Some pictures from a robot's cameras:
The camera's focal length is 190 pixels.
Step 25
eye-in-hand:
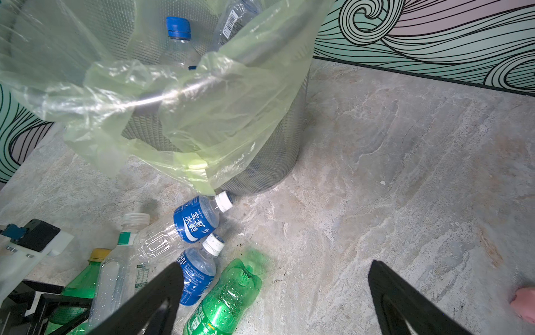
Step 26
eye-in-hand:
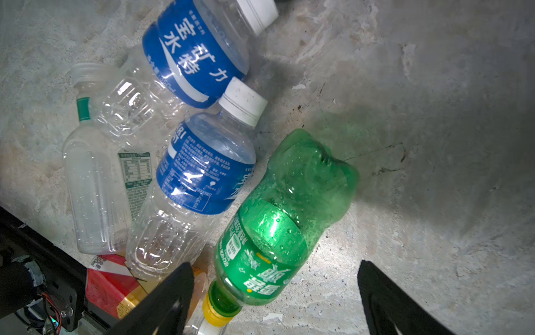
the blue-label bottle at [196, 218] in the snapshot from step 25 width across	0.058 m
